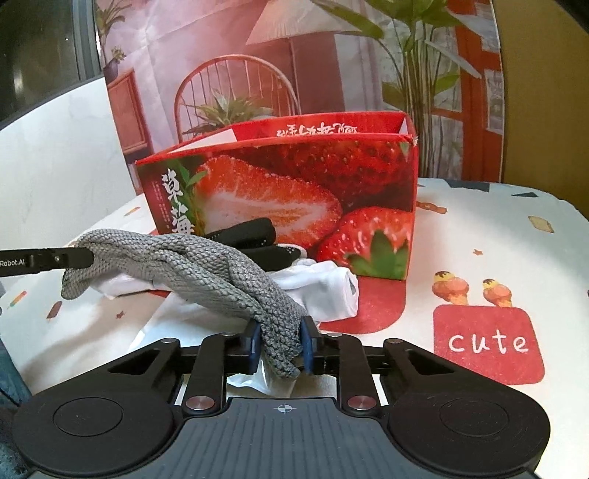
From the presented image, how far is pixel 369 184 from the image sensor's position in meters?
0.196

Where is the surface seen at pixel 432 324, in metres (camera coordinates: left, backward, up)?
(-0.116, -0.185, -0.051)

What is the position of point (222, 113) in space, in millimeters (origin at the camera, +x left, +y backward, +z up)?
(168, -683, 402)

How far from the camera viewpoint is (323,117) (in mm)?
382

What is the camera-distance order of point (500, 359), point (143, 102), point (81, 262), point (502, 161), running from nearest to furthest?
point (500, 359) → point (81, 262) → point (502, 161) → point (143, 102)

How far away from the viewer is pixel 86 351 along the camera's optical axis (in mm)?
212

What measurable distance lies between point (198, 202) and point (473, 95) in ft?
1.984

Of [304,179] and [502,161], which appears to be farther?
[502,161]

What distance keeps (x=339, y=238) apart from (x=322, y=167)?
0.210ft

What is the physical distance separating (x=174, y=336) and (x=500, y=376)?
25.4cm

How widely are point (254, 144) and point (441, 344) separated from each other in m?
0.216

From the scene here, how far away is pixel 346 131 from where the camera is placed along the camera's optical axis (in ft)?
1.245

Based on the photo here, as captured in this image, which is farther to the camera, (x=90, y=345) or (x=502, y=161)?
(x=502, y=161)

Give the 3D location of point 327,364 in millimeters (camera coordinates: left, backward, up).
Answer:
(-16, -91, -38)

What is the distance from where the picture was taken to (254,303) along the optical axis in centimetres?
13.9

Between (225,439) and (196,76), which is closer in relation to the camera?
(225,439)

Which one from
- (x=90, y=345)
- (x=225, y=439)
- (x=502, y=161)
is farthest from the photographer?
(x=502, y=161)

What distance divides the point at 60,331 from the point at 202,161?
263 mm

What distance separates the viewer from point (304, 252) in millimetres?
240

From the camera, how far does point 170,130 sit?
2.538 feet

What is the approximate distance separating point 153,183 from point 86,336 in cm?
19.2

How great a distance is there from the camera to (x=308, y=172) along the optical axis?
0.694 feet

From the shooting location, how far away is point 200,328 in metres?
0.215
